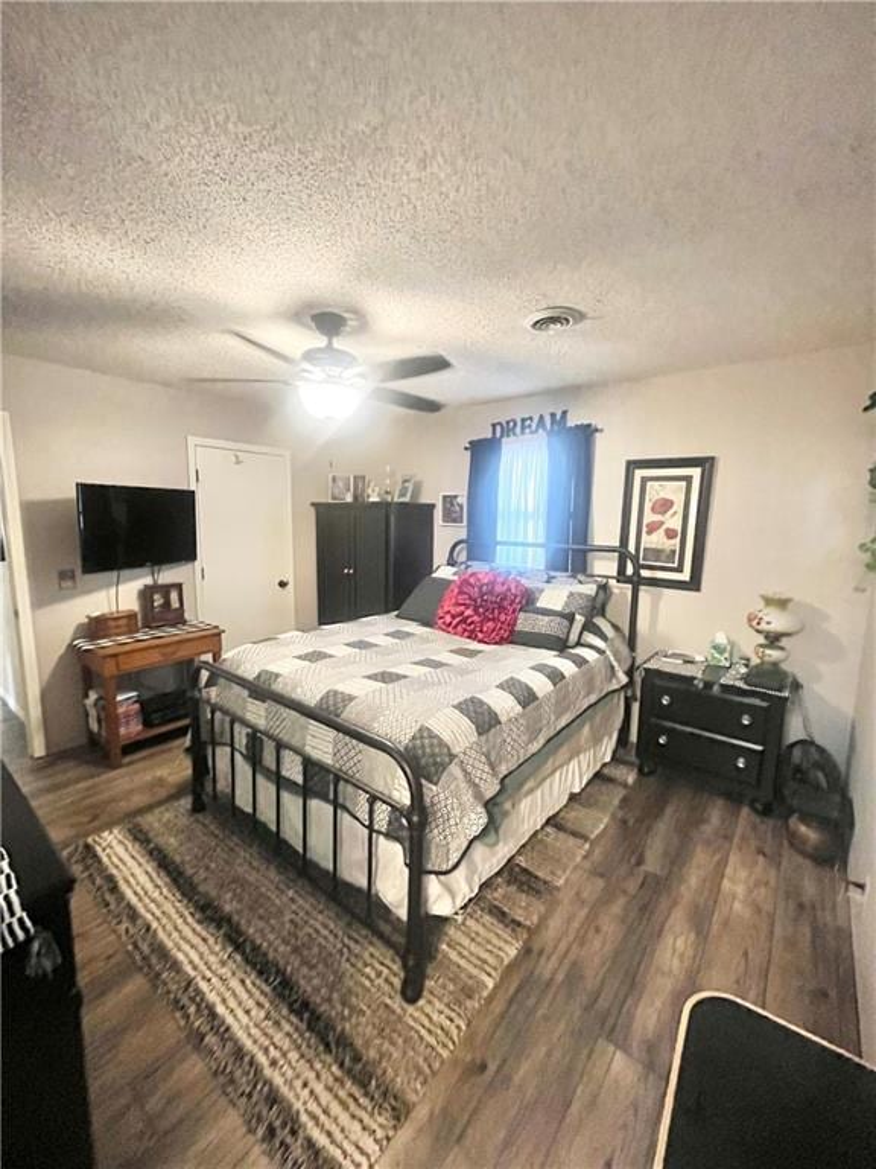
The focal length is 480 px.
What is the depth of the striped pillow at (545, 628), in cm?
281.2
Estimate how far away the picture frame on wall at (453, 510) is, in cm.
411.3
